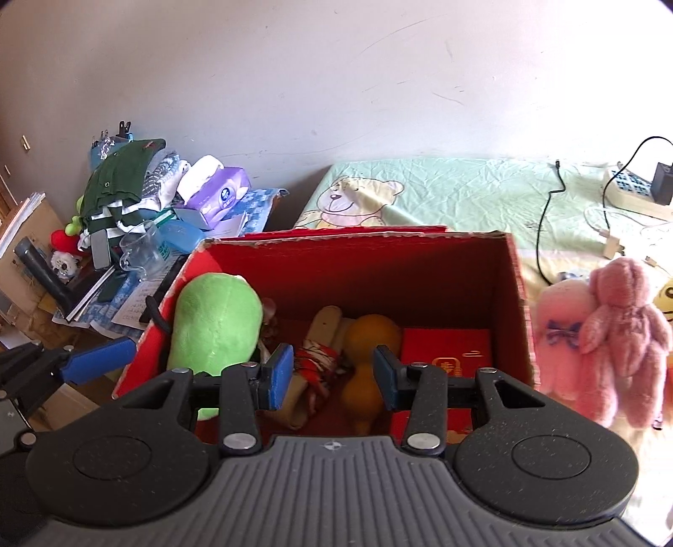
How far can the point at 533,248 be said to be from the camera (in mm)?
368

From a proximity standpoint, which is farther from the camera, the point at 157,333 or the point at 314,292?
the point at 314,292

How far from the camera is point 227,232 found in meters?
0.574

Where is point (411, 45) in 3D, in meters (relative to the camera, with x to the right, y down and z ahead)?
(0.134, -0.405, 0.436)

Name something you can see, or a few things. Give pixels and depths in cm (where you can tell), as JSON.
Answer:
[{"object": "gourd", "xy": [369, 341]}, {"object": "plush", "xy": [216, 319], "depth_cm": 23.3}, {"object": "box", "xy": [508, 301], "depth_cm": 20.4}, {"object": "cluttered side table", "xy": [253, 202], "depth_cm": 63.1}]

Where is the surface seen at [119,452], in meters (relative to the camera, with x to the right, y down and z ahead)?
(-0.043, 0.035, 0.044)

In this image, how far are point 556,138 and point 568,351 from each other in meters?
0.478

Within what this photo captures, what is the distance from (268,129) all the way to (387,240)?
52.6 centimetres

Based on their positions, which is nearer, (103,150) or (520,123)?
(520,123)

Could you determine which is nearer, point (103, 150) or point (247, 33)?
point (247, 33)

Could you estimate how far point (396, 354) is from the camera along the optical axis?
267 millimetres

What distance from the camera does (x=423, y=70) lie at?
466 mm

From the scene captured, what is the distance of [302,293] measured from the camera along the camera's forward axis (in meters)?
0.323

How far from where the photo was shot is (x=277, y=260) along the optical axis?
0.296m

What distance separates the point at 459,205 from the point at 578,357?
12.56 inches

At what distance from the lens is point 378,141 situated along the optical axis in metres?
0.602

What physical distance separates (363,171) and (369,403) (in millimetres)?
474

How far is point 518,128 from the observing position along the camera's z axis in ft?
1.592
